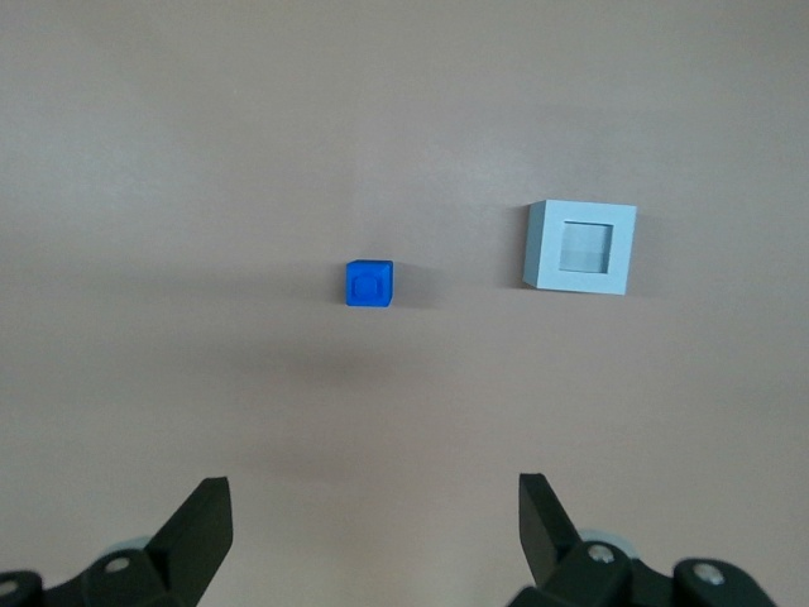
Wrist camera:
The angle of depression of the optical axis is 81 degrees.
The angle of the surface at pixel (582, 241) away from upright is 89 degrees.
